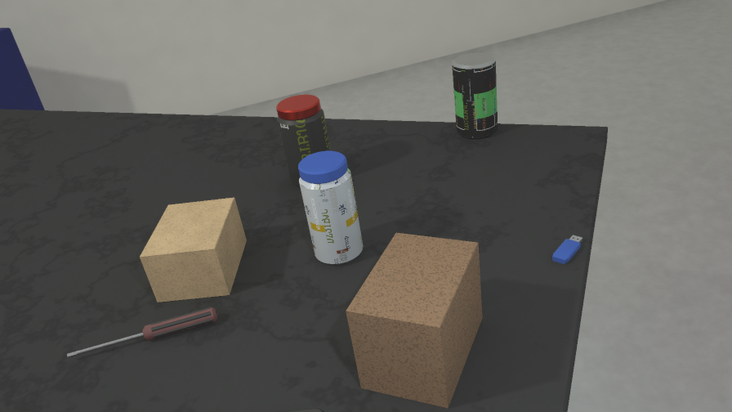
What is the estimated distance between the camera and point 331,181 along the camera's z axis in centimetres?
69.7

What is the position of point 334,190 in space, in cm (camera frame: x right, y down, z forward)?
(-3.5, -1.7, 70.1)

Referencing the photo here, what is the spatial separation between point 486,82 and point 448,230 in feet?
0.925

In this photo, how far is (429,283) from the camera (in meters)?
0.552

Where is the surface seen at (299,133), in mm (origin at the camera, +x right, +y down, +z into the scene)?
(-93, -102, 882)

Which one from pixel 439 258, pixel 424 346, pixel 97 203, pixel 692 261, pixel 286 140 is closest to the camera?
pixel 424 346

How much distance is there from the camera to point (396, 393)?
0.567 meters

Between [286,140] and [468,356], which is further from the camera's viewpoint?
[286,140]

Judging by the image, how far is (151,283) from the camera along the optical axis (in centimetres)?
72.7

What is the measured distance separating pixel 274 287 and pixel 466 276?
26.4 cm

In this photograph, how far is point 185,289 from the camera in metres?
0.731

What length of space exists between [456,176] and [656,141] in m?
2.039

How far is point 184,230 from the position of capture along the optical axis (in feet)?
2.436

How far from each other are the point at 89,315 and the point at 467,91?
60.8cm

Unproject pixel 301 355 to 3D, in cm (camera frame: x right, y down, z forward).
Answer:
(-6.5, 15.0, 63.3)

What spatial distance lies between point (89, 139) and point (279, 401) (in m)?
0.856

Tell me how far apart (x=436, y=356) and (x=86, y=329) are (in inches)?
16.78

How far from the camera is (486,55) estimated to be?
0.965 meters

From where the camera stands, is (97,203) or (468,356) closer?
(468,356)

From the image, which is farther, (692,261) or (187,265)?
(692,261)

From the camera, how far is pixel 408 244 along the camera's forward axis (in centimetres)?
60.6

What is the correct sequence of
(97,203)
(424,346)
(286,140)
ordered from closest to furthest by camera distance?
(424,346), (286,140), (97,203)

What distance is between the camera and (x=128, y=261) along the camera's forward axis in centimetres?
83.0
